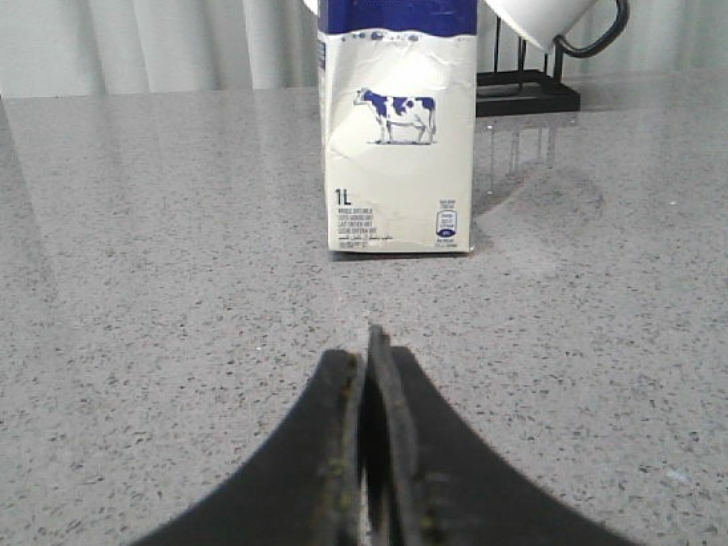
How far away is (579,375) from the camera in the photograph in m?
0.248

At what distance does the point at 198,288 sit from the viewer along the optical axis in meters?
0.323

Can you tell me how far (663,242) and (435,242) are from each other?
0.121m

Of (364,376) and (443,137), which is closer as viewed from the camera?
(364,376)

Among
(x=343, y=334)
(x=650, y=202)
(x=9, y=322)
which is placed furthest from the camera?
(x=650, y=202)

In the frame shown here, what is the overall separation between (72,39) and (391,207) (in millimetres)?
565

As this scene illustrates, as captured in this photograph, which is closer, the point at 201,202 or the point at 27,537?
the point at 27,537

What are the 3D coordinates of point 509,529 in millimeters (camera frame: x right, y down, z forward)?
(14, 25, 65)

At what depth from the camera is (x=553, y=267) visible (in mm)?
325

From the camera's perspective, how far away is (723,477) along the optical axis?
0.201 metres

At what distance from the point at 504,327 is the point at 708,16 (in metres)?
0.671

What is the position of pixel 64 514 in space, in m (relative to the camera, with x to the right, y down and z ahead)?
(-0.090, 0.073, 0.201)

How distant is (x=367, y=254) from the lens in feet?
1.140

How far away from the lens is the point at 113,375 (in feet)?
0.862

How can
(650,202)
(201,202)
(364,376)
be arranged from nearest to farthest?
(364,376) < (650,202) < (201,202)

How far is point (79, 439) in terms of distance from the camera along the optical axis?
231mm

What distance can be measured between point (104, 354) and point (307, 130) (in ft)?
1.125

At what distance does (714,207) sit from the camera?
1.252 feet

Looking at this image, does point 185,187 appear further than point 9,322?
Yes

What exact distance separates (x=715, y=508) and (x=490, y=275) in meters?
0.150

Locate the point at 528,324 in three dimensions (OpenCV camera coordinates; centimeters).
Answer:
(7.0, 2.2, 28.0)

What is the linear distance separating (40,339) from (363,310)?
0.467 feet

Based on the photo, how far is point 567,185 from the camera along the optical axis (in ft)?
1.398
